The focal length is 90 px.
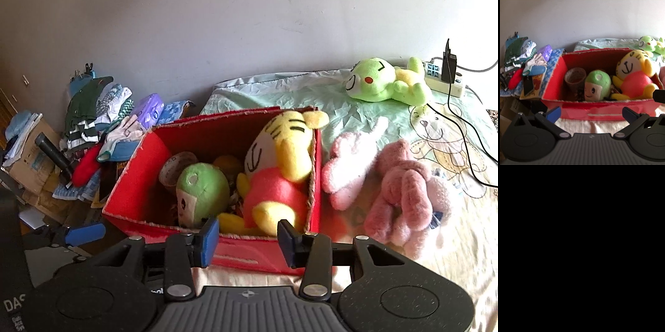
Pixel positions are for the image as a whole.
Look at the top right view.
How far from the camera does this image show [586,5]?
0.447 meters

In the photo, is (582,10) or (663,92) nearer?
(663,92)

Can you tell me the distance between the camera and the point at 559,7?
473 millimetres

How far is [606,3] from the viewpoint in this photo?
413mm

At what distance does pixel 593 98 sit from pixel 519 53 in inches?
22.99

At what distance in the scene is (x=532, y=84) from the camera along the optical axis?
17.84 inches

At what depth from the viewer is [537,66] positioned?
497mm

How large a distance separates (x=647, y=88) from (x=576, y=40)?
2.088ft

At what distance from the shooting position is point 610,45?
0.532m

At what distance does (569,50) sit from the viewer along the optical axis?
0.752m

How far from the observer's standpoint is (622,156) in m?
0.036

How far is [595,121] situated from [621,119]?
0.081m

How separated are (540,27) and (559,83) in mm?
602

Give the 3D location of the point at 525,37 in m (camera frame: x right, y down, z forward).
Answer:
(-0.450, -0.345, 0.577)

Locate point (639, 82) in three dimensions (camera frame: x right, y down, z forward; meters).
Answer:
(0.135, -0.002, 0.194)

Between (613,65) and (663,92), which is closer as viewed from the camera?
(663,92)

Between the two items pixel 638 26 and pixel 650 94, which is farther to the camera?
pixel 638 26
